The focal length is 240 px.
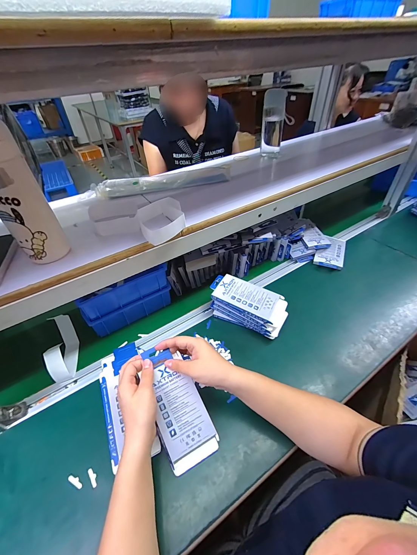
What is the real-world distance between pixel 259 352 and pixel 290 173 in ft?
2.890

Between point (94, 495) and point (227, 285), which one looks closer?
point (94, 495)

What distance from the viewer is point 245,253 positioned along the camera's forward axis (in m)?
0.659

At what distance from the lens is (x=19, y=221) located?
0.329m

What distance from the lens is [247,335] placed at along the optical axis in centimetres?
54.5

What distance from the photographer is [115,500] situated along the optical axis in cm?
29.7

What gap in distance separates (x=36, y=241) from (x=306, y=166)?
104.8 centimetres

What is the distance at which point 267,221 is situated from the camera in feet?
1.951

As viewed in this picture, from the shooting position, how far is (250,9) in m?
0.389

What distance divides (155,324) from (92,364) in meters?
0.157

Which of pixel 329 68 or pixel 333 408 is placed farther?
pixel 329 68

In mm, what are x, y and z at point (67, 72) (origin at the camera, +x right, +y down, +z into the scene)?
(-147, -214, 250)

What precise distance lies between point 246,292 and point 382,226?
0.671 metres

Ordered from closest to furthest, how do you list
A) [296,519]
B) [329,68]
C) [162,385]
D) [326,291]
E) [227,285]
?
[296,519] → [162,385] → [227,285] → [326,291] → [329,68]

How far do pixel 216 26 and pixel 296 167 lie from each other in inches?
35.41

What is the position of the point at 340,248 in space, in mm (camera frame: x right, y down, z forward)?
(397, -88, 721)

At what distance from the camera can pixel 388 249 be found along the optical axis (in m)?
0.733

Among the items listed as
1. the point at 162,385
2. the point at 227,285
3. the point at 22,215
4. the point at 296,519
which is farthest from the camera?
the point at 227,285

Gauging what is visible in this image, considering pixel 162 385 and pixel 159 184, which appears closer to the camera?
pixel 162 385

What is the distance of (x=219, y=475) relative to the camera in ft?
1.202

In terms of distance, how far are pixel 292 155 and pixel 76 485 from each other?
120.5 centimetres

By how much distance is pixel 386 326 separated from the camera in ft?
1.766

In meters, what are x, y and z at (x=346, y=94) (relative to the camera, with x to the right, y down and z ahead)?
(0.719, -0.953, 1.244)
